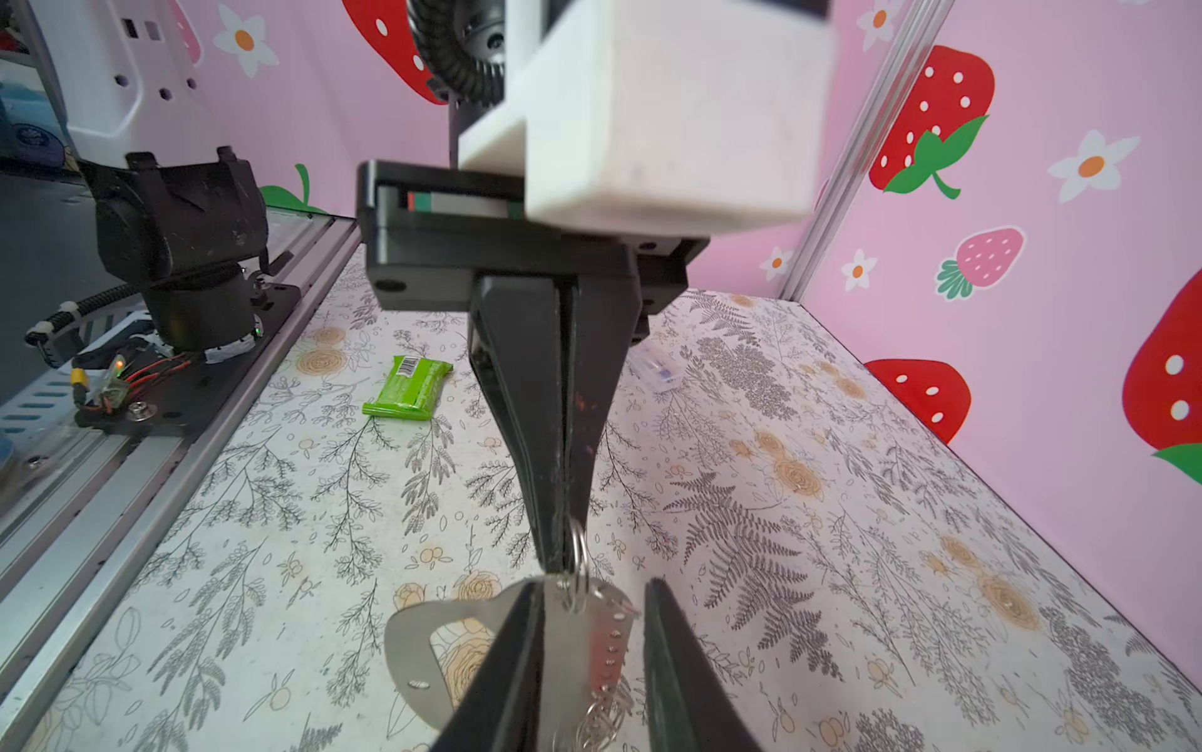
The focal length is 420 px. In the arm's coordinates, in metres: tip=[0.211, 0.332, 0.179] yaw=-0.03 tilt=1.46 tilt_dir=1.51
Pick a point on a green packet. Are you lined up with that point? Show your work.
Green packet: at (410, 393)
Going straight down, the gripper lands at: (589, 606)
Offset right in the picture ≈ -0.118 m
Offset up in the picture ≈ 0.238 m
Picture right, in the arm's axes = (cos(yaw), sin(yaw)) = (cos(-0.03), sin(-0.03)) = (1.000, -0.030)
Picture up, in the arm's axes = (-sin(yaw), cos(yaw)) = (0.030, 1.000)
Move = offset right × picture right + offset up × picture up = -0.118 × (1.000, -0.030) + 0.238 × (0.030, 1.000) = (-0.111, 0.242) m
New position = tip + move = (0.211, 0.332) + (-0.111, 0.242) = (0.100, 0.574) m
Length of the move = √((-0.111)² + 0.242²) = 0.266 m
Lined up (within 0.02 m)? 0.266 ≥ 0.02, so no
